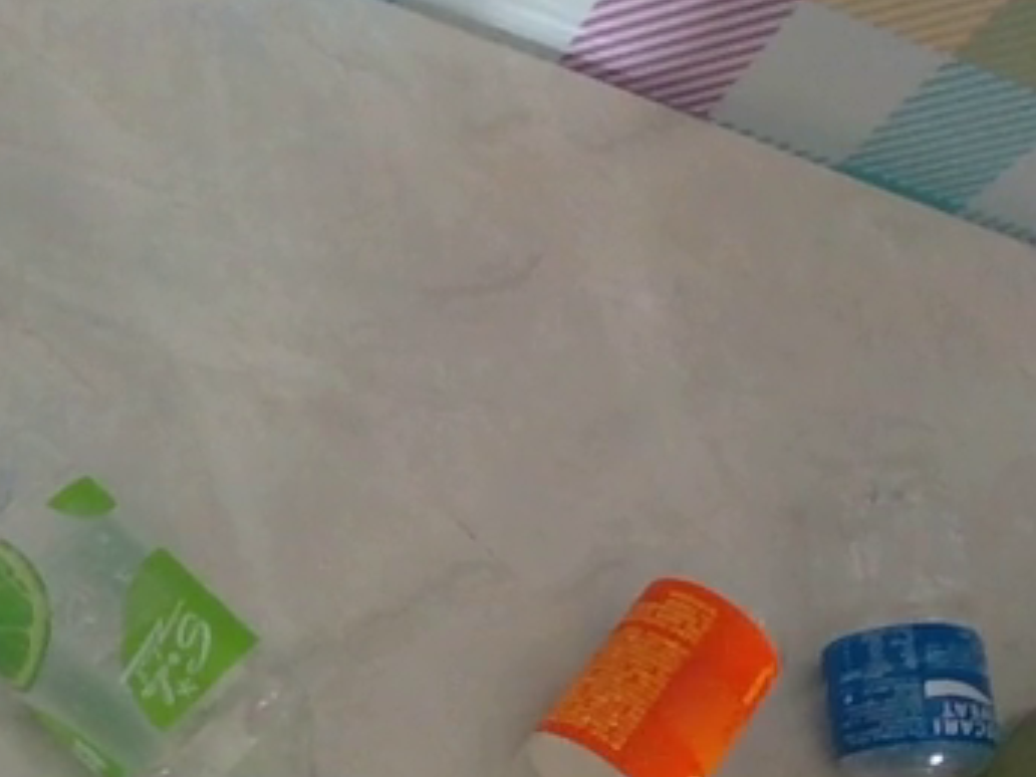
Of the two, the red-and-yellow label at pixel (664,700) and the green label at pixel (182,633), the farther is the red-and-yellow label.
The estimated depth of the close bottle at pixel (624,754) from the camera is 0.385 m.
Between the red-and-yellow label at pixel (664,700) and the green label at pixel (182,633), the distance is 0.158 m.
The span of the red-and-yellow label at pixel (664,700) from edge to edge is 0.055 m.
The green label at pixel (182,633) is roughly 0.034 m across.
